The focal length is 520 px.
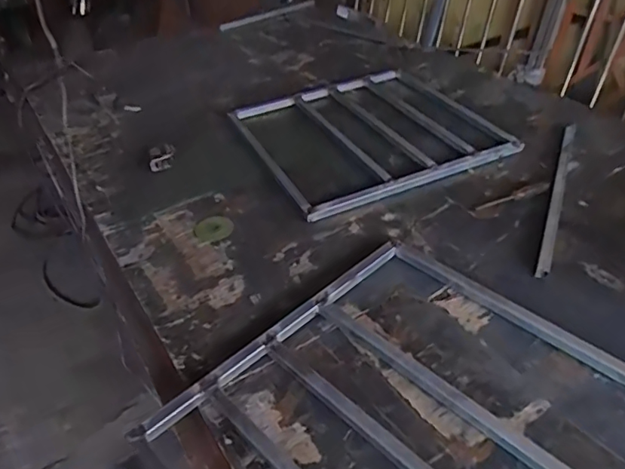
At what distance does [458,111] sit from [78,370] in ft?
4.866

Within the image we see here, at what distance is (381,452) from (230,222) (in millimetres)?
561

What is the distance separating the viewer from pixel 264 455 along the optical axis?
2.128 feet

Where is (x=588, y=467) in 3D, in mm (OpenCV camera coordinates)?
(336, 283, 630)

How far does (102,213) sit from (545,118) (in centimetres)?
105.1

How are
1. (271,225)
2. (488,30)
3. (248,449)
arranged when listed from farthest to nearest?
(488,30) > (271,225) > (248,449)

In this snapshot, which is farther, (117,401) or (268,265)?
(117,401)

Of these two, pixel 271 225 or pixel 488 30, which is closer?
pixel 271 225

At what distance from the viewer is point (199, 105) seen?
1.514m

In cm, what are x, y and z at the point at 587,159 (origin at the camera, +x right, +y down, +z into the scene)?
(60.0, -16.3, 112.7)

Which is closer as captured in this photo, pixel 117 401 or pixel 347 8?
pixel 117 401

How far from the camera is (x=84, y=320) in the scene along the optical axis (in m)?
1.859

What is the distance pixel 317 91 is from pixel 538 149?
24.94 inches

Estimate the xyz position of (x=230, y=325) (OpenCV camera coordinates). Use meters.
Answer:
(-0.135, 0.149, 0.849)

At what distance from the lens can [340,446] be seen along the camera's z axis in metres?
0.677

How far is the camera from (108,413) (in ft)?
5.428

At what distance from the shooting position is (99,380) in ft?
5.732

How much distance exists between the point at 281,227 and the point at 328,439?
0.446 metres

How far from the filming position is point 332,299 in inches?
33.72

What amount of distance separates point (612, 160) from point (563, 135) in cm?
11.9

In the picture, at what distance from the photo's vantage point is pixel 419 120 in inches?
51.96

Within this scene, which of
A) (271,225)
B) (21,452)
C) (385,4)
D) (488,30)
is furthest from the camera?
(385,4)

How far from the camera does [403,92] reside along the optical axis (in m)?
1.434
